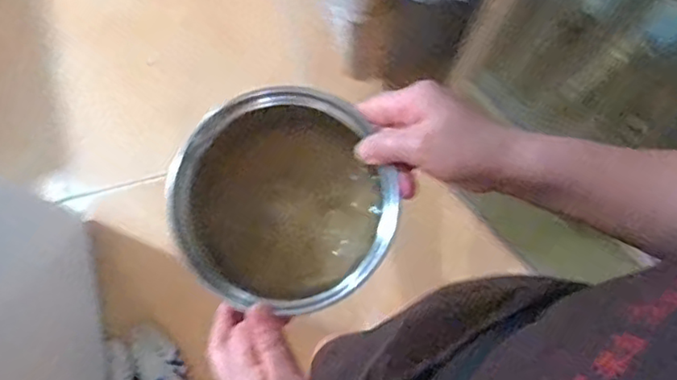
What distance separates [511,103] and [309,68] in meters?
0.81

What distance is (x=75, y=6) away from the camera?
5.010ft

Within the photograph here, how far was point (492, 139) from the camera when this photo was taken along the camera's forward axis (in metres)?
0.41

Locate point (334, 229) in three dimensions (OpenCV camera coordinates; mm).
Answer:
(-4, 32, 508)

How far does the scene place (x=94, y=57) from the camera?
156.2 centimetres

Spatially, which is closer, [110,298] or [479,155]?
[479,155]

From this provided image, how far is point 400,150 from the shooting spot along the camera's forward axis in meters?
0.42

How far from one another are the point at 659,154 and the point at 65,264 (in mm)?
1181

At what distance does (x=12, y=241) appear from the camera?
120.3cm

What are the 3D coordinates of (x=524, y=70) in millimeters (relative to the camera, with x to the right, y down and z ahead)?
(279, -180, 933)

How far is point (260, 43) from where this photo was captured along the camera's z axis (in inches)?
64.63

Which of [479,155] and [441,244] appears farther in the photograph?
[441,244]

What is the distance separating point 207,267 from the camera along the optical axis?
1.477 feet

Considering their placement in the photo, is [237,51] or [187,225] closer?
[187,225]

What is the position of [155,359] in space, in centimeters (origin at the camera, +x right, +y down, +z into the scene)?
(-38.6, 35.7, 130.6)

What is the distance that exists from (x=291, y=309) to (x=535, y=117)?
0.67 meters

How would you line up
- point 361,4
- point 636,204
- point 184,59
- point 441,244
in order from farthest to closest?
point 184,59, point 441,244, point 361,4, point 636,204

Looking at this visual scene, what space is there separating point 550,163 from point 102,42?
141.0cm

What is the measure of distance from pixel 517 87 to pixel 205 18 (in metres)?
0.95

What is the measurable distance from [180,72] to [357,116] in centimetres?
126.7

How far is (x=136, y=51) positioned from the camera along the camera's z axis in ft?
5.22

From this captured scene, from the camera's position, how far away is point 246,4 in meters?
1.60

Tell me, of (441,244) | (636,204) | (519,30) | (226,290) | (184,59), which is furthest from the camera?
(184,59)
